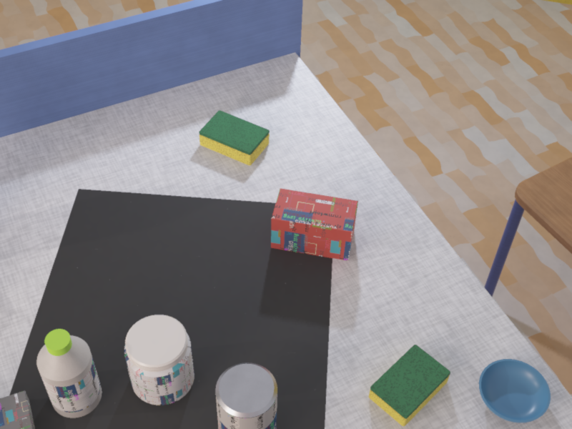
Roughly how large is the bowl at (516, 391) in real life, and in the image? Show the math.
Physical span ≈ 9.1 cm
Opposite edges: (480, 391), (549, 391)
Apparent span = 549 - 480 = 69 px
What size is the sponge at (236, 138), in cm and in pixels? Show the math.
Physical span ≈ 10.9 cm
Opposite edges: (205, 125), (263, 149)
Apparent span = √((263 - 205)² + (149 - 125)²) = 63 px
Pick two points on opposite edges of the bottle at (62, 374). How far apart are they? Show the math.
Physical span ≈ 6.4 cm
Opposite edges: (43, 382), (93, 363)
Apparent span = √((93 - 43)² + (382 - 363)²) = 53 px
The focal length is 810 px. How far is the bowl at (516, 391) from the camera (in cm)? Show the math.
Depth = focal length · physical span / apparent span = 810 · 9.1 / 69 = 106.8 cm
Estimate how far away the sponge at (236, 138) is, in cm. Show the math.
Depth = focal length · physical span / apparent span = 810 · 10.9 / 63 = 140.1 cm
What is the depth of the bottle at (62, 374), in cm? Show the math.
Depth = focal length · physical span / apparent span = 810 · 6.4 / 53 = 97.8 cm
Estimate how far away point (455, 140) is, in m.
2.617
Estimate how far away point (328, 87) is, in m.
2.777
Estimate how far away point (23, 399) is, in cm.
103.7
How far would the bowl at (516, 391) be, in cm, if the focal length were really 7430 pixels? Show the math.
Depth = focal length · physical span / apparent span = 7430 · 9.1 / 69 = 979.9 cm
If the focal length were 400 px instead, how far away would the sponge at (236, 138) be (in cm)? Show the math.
Depth = focal length · physical span / apparent span = 400 · 10.9 / 63 = 69.2 cm
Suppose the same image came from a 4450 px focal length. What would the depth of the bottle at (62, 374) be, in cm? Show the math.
Depth = focal length · physical span / apparent span = 4450 · 6.4 / 53 = 537.4 cm
